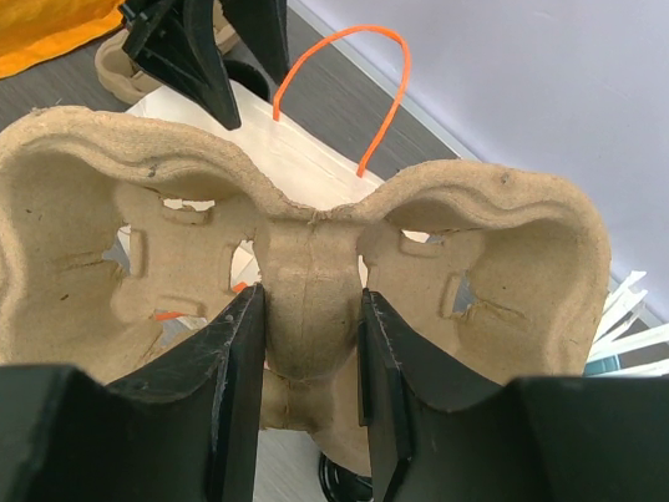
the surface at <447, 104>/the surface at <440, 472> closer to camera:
surface at <440, 472>
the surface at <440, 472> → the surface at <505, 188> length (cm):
11
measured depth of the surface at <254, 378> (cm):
10
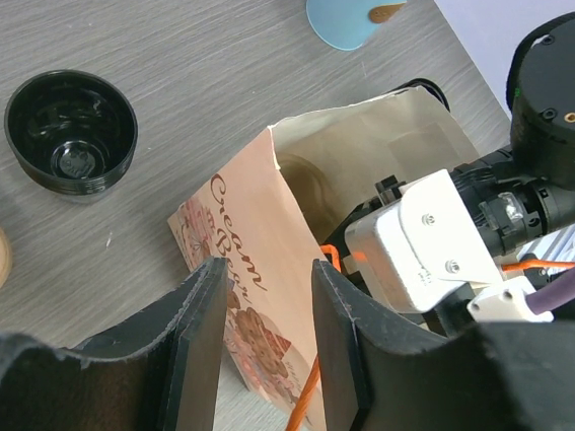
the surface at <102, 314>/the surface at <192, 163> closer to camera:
surface at <102, 314>
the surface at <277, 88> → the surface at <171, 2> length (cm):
17
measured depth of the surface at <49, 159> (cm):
35
